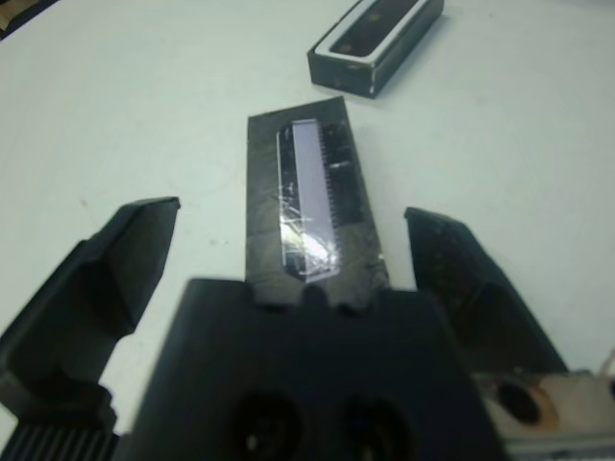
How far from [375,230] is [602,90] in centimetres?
16.3

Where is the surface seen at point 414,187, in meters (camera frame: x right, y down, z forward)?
(0.061, -0.022, 0.140)

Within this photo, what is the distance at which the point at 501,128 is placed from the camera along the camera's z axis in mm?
146

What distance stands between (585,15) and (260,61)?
227mm

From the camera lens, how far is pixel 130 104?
0.231m

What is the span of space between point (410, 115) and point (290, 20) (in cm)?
15.6

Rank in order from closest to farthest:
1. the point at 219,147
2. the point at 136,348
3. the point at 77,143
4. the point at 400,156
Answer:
the point at 136,348 → the point at 400,156 → the point at 219,147 → the point at 77,143

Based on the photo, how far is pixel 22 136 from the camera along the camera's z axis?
0.806 ft

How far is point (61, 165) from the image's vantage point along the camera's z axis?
8.25 inches

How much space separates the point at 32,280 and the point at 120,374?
0.091 m

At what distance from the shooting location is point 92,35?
12.75 inches

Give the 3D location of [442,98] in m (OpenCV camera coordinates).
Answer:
(0.088, -0.078, 0.164)

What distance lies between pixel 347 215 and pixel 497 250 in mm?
67

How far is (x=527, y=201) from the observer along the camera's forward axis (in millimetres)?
125

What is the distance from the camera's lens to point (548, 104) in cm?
14.7

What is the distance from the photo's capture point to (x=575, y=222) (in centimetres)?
11.6

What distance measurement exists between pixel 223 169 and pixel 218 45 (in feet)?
0.490

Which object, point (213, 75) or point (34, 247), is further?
point (213, 75)

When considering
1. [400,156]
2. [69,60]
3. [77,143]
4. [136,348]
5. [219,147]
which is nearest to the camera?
[136,348]

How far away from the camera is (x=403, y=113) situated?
6.49 inches

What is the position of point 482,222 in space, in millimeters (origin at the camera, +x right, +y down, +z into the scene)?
(85, -4, 125)

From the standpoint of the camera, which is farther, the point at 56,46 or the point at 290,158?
the point at 56,46

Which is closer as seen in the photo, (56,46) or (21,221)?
(21,221)
